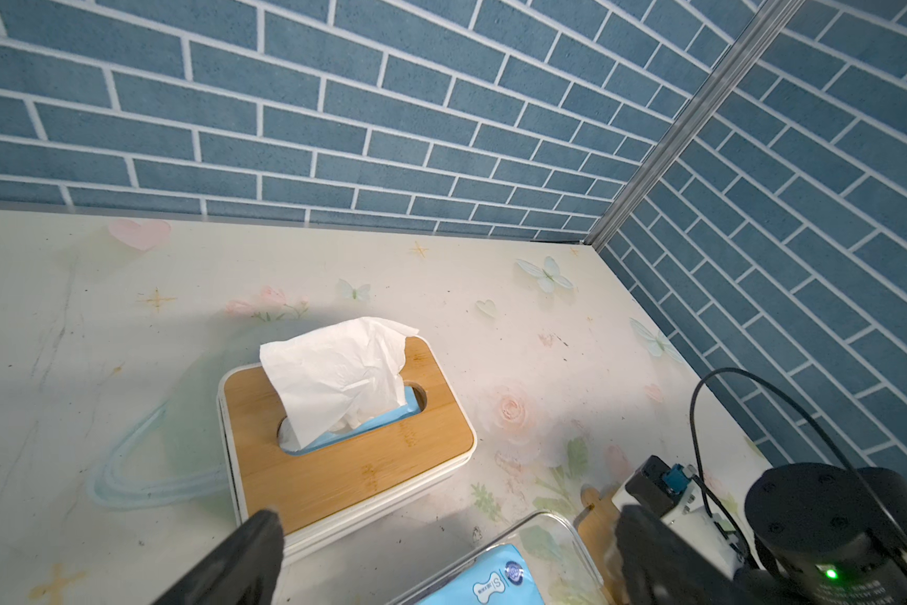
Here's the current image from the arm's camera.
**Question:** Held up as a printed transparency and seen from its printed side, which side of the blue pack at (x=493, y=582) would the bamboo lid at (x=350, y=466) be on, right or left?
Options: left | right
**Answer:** left

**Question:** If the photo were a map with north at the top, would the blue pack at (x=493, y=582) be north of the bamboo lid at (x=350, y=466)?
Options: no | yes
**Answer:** no

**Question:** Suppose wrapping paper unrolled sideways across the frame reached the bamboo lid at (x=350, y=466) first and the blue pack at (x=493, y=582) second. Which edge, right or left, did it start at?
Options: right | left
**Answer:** left

